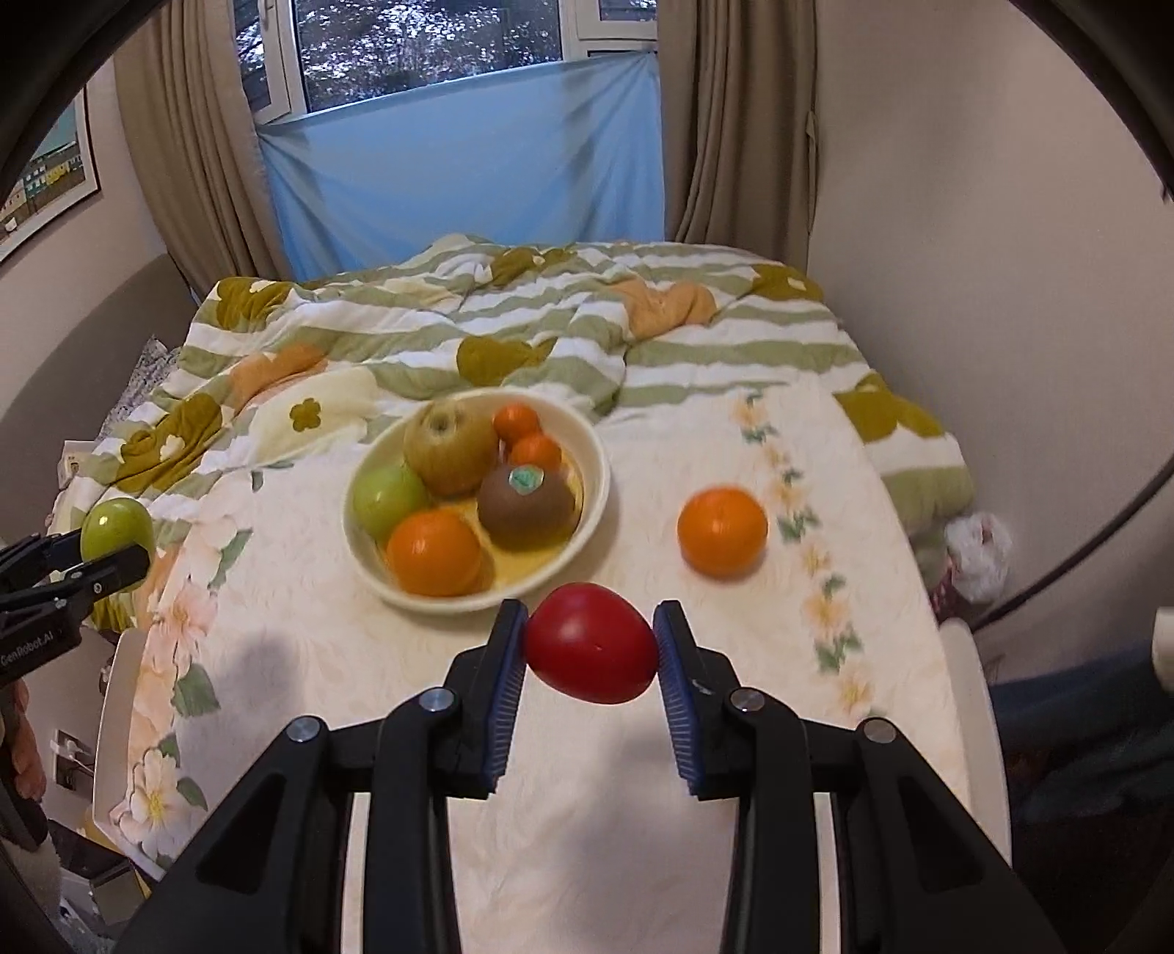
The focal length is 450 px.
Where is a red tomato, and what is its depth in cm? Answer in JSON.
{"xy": [590, 645], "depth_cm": 10.1}
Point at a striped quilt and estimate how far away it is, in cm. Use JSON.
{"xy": [512, 321], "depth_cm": 87.1}
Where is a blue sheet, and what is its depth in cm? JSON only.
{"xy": [470, 169], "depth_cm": 110.4}
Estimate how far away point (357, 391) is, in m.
0.708
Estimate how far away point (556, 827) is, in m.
0.195
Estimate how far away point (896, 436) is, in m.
0.479
